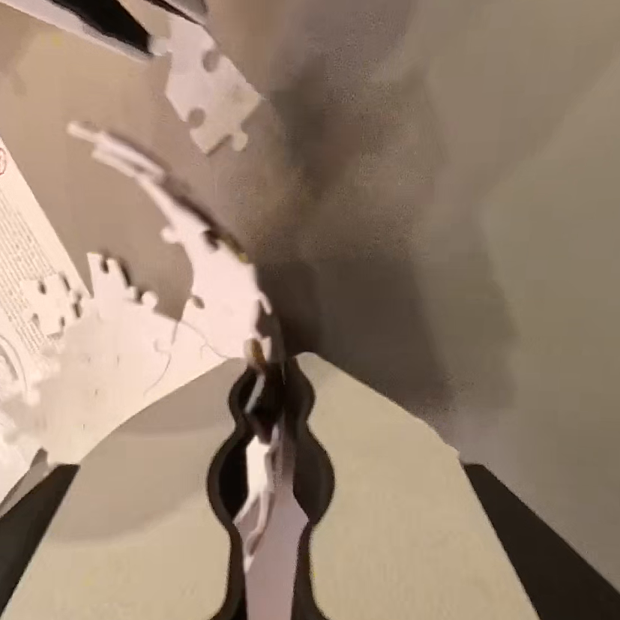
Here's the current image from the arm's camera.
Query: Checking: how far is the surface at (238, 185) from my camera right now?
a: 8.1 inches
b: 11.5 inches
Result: a
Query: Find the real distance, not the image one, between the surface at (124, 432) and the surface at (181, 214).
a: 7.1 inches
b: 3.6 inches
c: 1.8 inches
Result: b
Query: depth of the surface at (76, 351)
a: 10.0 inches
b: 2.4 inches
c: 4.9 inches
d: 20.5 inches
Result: a
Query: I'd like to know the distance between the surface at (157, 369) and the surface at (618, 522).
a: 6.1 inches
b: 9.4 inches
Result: a
